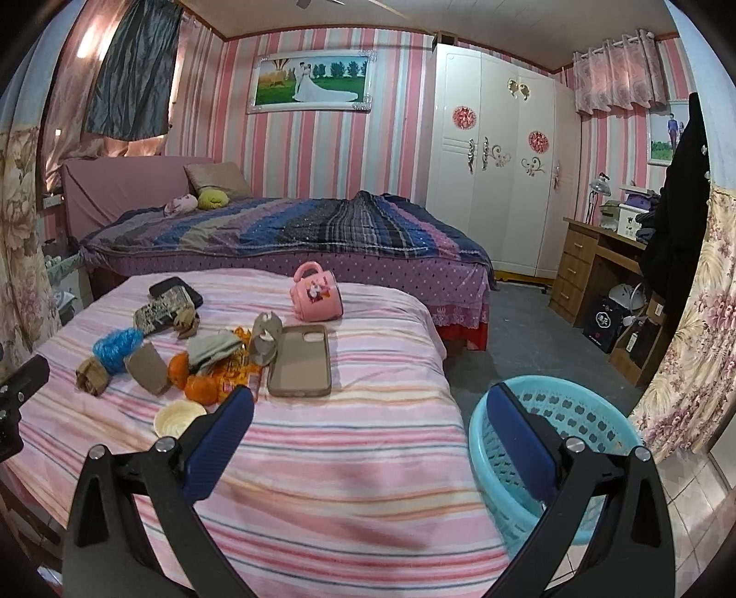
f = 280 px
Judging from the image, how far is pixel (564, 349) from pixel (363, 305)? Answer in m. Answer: Around 1.44m.
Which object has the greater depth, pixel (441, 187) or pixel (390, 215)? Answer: Probably pixel (441, 187).
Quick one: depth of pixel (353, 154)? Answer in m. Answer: Approximately 2.56m.
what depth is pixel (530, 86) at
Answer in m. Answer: It's roughly 1.70m from the lens.
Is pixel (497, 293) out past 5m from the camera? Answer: No.
